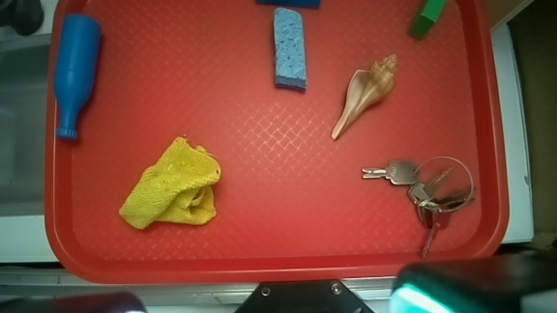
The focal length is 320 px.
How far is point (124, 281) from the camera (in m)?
0.24
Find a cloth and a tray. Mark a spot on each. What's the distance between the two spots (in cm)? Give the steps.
Cloth: at (171, 186), depth ~ 21.6 cm
Tray: at (273, 184), depth ~ 26.6 cm
Offset in the image plane ~ 6.8 cm
Depth offset = 26.6 - 21.6 = 5.0 cm
Distance = sqrt(offset in the image plane**2 + depth offset**2) = sqrt(6.8**2 + 5.0**2) = 8.4 cm
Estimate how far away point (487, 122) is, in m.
0.26
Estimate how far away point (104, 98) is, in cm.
26.5
